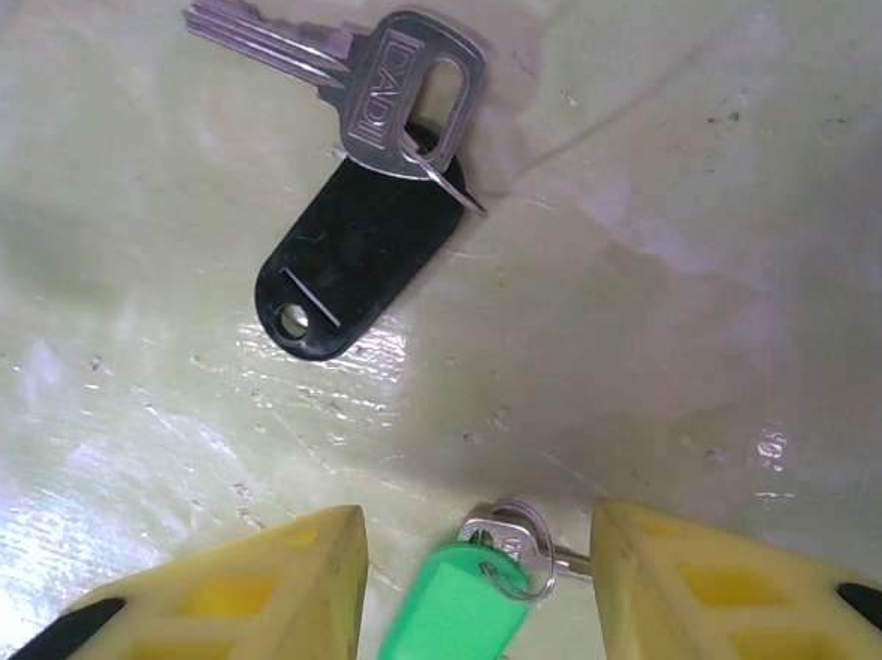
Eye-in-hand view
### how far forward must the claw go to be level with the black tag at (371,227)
2.6 centimeters

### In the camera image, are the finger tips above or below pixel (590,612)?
above

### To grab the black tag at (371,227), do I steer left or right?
left

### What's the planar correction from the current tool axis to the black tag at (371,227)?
left by 1.8 centimeters / up by 4.2 centimeters

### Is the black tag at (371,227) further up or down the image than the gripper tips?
up

